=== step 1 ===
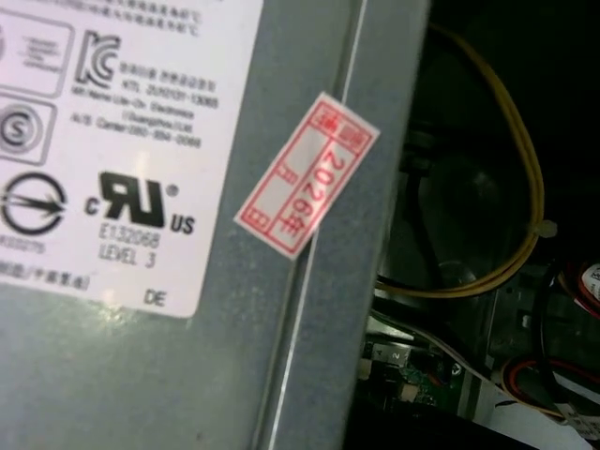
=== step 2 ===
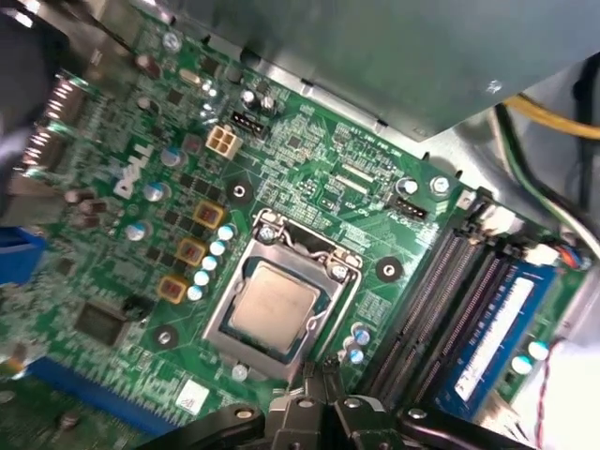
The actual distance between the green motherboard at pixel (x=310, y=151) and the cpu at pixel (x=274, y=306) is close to 7.0 centimetres.
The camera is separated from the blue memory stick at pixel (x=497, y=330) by 14.9 centimetres.
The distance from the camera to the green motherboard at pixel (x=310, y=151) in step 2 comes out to 16.4 centimetres.
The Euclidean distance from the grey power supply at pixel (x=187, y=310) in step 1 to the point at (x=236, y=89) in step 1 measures 2.1 centimetres.
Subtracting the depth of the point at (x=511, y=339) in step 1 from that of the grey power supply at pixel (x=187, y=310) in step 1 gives -15.3 centimetres.
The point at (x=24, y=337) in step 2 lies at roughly 17.0 centimetres from the camera.
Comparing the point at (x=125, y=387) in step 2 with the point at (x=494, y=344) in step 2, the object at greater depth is the point at (x=125, y=387) in step 2.
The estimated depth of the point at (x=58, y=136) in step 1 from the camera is 3.4 centimetres.
